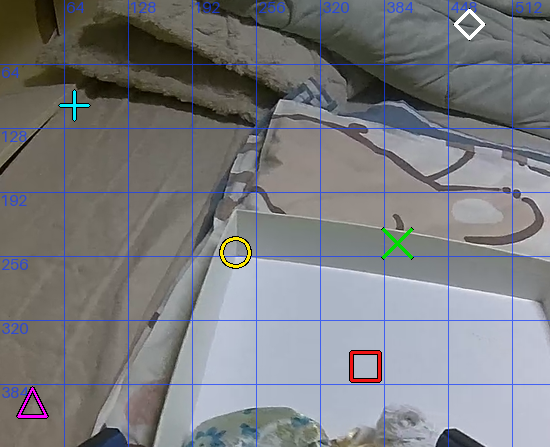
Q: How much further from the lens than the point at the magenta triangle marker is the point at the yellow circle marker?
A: 11.5 centimeters
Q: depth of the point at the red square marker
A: 33.9 centimeters
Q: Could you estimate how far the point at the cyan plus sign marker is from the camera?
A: 68.8 centimeters
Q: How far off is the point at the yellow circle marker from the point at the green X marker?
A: 14.4 centimeters
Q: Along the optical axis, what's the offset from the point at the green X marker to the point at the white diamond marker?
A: 38.9 centimeters
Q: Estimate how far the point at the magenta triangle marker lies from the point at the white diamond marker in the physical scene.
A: 90.7 centimeters
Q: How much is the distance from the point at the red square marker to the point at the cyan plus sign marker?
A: 60.5 centimeters
